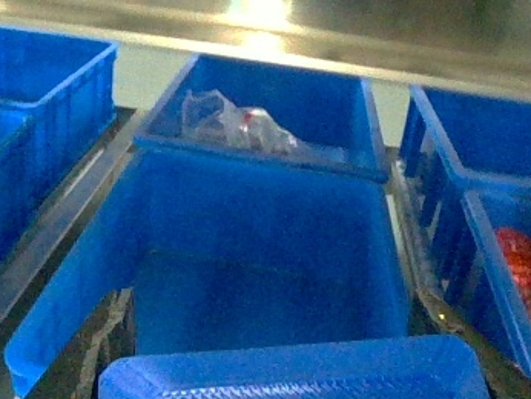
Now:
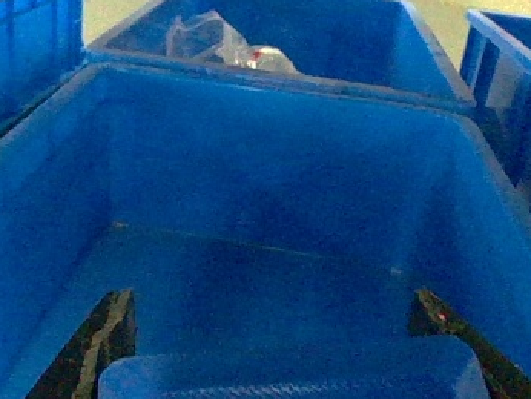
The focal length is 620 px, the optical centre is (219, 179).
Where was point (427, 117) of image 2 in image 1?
[356, 185]
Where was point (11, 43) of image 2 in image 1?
[68, 114]
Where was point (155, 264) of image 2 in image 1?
[180, 279]
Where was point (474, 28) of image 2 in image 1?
[413, 96]
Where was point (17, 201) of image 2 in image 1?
[107, 246]
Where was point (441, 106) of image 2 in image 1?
[366, 177]
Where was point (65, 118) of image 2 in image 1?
[128, 191]
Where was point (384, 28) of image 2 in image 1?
[345, 95]
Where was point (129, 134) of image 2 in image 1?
[163, 192]
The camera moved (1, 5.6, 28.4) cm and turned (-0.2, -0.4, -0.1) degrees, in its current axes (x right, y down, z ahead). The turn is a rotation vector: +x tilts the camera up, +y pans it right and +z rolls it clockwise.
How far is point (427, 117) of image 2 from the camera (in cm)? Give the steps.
Same point in image 1: (356, 185)
Lens distortion: small
Without the rotation = (356, 185) rotated by (0.2, 0.4, 0.1) degrees = (361, 183)
Disparity in x = 361 - 427 = -66 px
Pixels from centre = 361 - 219 = 142 px
Depth = (focal length * move right - pixels from centre * move ahead) / disparity = (620 * 1 - 142 * 28.4) / (-66) = (620 - 4032.8) / (-66) = -3412.8 / (-66) = 51.7 cm
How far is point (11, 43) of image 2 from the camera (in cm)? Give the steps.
Same point in image 1: (68, 114)
Lens distortion: small
Without the rotation = (68, 114) rotated by (0.2, 0.4, 0.1) degrees = (73, 112)
Disparity in y = 112 - 43 = 69 px
Pixels from centre = 112 - 179 = -67 px
Depth = (focal length * move down - pixels from centre * move ahead) / disparity = (620 * 5.6 - (-67) * 28.4) / 69 = (3472 - (-1902.8)) / 69 = 5374.8 / 69 = 77.9 cm
